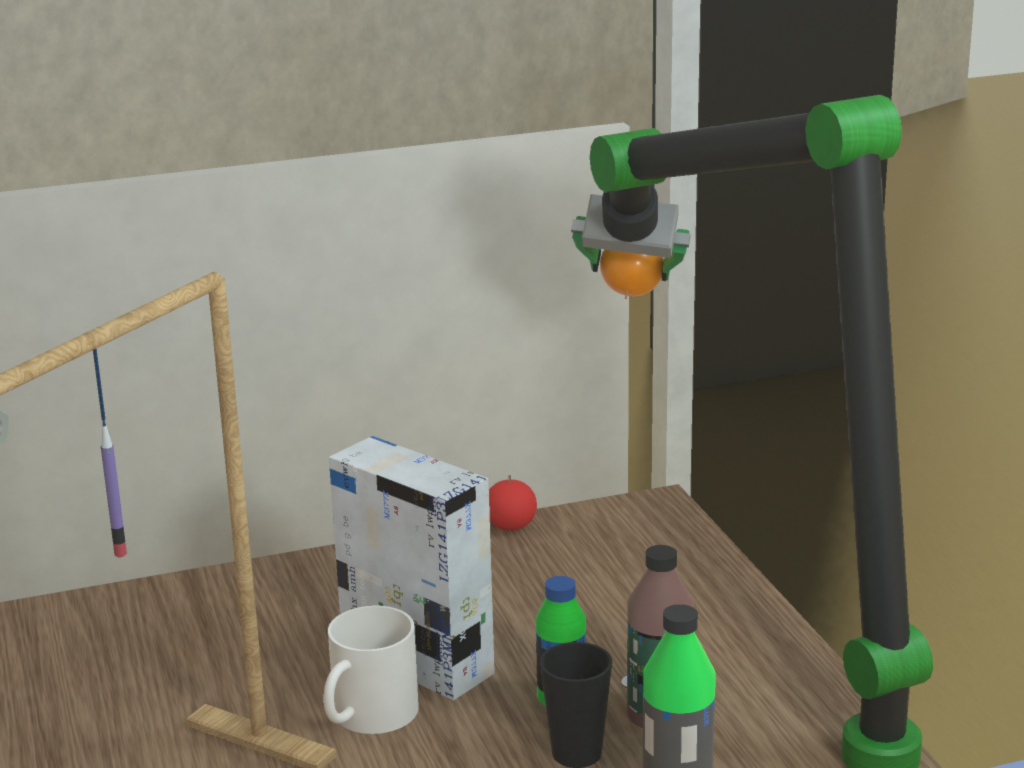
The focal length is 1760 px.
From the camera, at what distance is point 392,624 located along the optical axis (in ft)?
5.777

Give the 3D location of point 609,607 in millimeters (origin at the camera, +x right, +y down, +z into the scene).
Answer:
(107, 245, 1929)

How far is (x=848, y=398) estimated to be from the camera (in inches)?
61.32

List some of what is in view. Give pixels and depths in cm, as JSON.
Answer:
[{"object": "pen", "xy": [113, 493], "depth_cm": 144.9}, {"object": "cup", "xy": [576, 701], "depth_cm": 162.4}]

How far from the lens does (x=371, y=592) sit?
5.907ft

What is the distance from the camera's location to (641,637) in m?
1.679

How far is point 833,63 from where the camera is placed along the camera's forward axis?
159.31 inches

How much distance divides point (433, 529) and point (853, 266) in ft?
1.573

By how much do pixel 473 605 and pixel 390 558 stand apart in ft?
0.313

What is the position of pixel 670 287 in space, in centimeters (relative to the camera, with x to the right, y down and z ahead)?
(29.3, -17.8, 325.1)

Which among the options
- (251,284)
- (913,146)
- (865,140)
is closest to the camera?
(865,140)

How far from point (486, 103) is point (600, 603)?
11.098 feet

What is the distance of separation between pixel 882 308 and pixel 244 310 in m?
0.892

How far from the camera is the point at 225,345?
5.045 ft

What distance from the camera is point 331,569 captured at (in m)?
2.020

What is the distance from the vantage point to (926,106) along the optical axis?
657.9 cm

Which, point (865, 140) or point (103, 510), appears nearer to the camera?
point (865, 140)

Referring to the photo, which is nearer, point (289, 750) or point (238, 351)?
point (289, 750)
